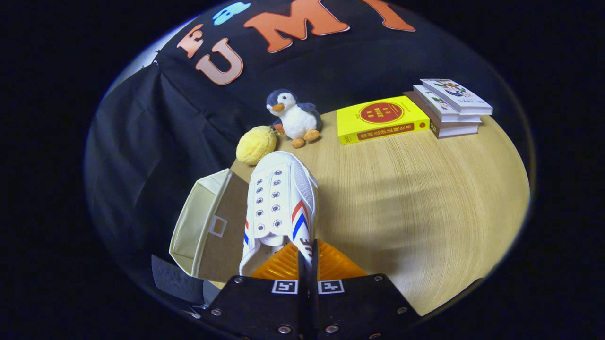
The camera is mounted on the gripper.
**Question:** I'm wondering how far the shoe at (280, 202) is from the penguin at (293, 116).
**Answer:** Roughly 38.6 centimeters in a straight line.

**Question:** Distance of point (184, 137) relative to the table at (416, 198)?
**Answer:** My estimate is 116.7 centimeters.

**Question:** Can you tell how much farther the camera is from the table at (416, 198) than from the shoe at (280, 202)?
**Answer:** Around 8.8 centimeters, I think.

